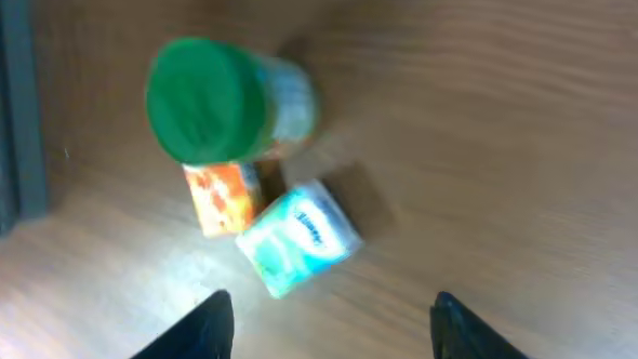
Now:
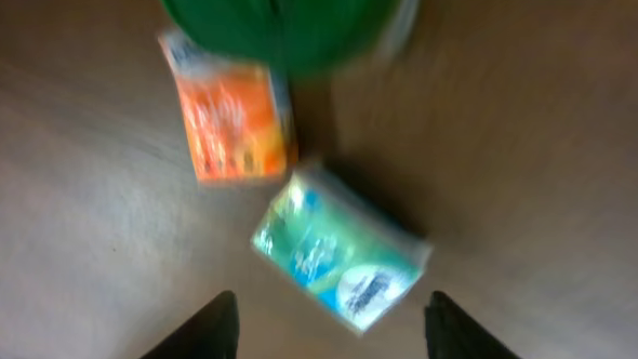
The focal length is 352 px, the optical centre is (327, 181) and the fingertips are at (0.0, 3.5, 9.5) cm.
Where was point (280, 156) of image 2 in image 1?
[249, 213]
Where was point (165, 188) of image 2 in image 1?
[193, 245]
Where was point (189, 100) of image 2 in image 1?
[195, 186]
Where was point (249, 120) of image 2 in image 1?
[229, 194]
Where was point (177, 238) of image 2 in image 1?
[203, 281]
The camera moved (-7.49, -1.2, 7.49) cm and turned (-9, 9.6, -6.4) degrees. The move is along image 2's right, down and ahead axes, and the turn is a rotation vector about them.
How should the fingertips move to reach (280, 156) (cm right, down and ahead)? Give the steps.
Same point in image 1: (249, 213)
Lens distortion: small
Without the rotation = (249, 213) rotated by (9, -9.6, 6.4) degrees = (184, 145)
Parallax in x = 184 - 280 = -96 px
Pixels from centre = 184 - 327 = -143 px
Depth = (focal length × move right - pixels from centre × move ahead) / parallax = (352 × (-7.49) - (-143) × 7.49) / (-96) = (-2636.48 - (-1071.07)) / (-96) = -1565.41 / (-96) = 16.3 cm
Right of the camera = (x - centre x) × depth / focal length = (280 - 327) × 16.3 / 352 = -2.2 cm
Down from the camera = (y - centre y) × depth / focal length = (156 - 181) × 16.3 / 352 = -1.2 cm
Offset = (right, down, depth) - fingertips = (-2.2, -1.2, 16.3) - (0.0, 3.5, 9.5) = (-2.2, -4.7, 6.8) cm
Between the fingers? no
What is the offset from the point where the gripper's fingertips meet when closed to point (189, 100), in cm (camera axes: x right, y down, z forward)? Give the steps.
Same point in image 1: (195, 186)
Lens distortion: small
Without the rotation = (195, 186) rotated by (9, -9.6, 6.4) degrees = (124, 109)
Parallax in x = 124 - 189 = -65 px
Pixels from centre = 124 - 327 = -203 px
Depth = (focal length × move right - pixels from centre × move ahead) / parallax = (352 × (-7.49) - (-203) × 7.49) / (-65) = (-2636.48 - (-1520.47)) / (-65) = -1116.01 / (-65) = 17.2 cm
Right of the camera = (x - centre x) × depth / focal length = (189 - 327) × 17.2 / 352 = -6.7 cm
Down from the camera = (y - centre y) × depth / focal length = (100 - 181) × 17.2 / 352 = -4.0 cm
Offset = (right, down, depth) - fingertips = (-6.7, -4.0, 17.2) - (0.0, 3.5, 9.5) = (-6.7, -7.5, 7.7) cm
Between the fingers? no
